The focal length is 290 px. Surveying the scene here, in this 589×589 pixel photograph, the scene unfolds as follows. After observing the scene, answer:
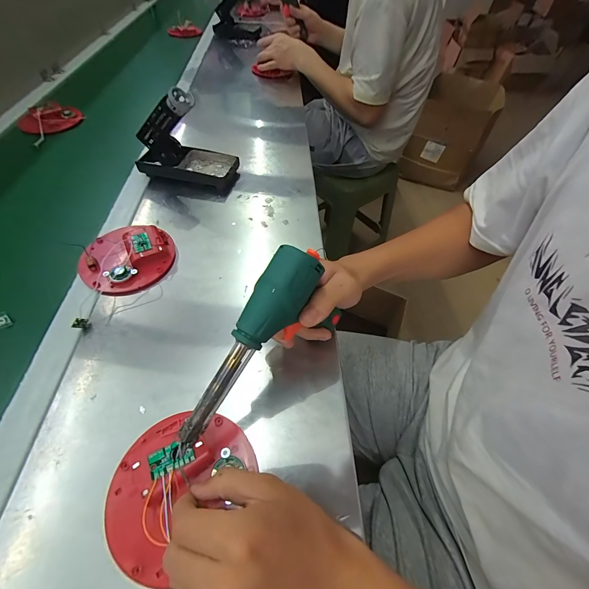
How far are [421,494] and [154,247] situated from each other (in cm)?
47.4

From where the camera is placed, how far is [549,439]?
203mm

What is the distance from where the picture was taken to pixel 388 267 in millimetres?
351

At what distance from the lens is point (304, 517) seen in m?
0.201

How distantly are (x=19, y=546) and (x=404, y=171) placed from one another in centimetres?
203.0

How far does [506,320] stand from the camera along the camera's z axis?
270mm

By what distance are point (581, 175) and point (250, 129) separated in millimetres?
2524

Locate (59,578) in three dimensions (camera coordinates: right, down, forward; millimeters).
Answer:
(-177, 214, 220)

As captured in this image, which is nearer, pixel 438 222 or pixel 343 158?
pixel 438 222

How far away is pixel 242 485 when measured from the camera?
0.214 m

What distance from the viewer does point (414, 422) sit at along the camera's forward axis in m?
0.436

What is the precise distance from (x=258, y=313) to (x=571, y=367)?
21.5 centimetres

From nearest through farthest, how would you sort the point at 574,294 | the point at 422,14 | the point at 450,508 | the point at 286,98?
1. the point at 574,294
2. the point at 450,508
3. the point at 422,14
4. the point at 286,98

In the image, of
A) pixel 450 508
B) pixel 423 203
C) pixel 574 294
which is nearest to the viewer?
pixel 574 294

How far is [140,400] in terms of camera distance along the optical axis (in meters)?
0.298

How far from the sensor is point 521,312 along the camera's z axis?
0.839 ft

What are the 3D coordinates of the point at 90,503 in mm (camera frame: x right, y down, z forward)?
(-175, 179, 250)

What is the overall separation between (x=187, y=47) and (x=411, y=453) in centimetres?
147.9

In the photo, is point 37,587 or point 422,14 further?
point 422,14

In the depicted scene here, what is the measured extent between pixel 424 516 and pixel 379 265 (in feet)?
1.033

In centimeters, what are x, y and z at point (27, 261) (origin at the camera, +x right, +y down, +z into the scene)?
(-68.9, -8.4, 75.5)

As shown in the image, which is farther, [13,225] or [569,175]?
[13,225]

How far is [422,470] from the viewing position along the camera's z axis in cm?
39.3
